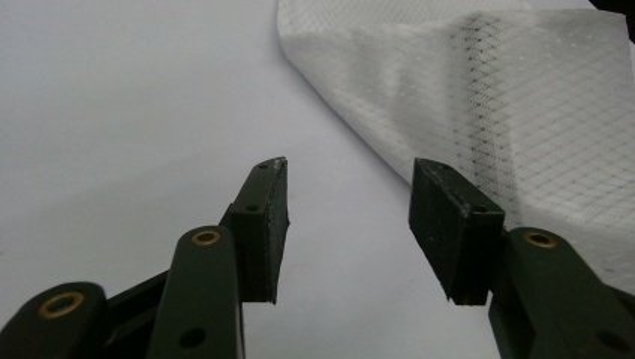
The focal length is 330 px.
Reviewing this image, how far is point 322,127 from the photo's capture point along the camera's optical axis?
0.207m

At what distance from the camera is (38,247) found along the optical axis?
133 millimetres

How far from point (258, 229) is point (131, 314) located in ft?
0.102

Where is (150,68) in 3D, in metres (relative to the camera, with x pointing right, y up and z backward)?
(-0.097, 0.065, -0.188)

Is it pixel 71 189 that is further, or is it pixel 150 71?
pixel 150 71

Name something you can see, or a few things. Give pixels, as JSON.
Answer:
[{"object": "mesh bag", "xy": [487, 90]}]

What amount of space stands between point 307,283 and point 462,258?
0.338 feet

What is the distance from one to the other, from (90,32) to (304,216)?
0.163 m

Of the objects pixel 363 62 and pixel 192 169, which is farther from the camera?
pixel 363 62

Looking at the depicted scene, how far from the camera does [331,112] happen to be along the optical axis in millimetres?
215

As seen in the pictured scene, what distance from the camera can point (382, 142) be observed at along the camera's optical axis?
0.216 meters

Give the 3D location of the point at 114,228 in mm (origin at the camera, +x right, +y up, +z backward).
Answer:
(-91, -22, -145)

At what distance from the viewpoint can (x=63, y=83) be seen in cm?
16.8

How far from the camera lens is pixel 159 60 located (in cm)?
19.3

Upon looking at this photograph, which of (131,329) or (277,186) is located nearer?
(131,329)

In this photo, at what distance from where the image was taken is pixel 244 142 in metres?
0.185

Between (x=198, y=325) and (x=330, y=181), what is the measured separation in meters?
0.143

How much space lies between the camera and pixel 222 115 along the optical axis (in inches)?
7.44
